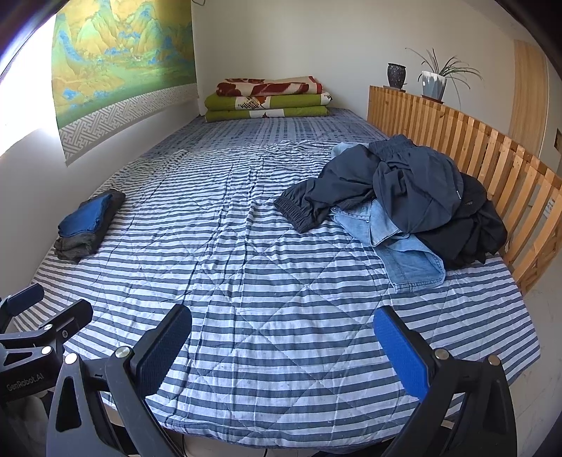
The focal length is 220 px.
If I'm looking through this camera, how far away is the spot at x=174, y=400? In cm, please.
20.3
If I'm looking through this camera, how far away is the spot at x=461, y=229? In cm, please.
31.1
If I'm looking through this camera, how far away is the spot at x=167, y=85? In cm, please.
92.2
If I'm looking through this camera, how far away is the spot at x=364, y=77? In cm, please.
138.0
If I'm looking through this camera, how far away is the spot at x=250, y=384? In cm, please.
23.0
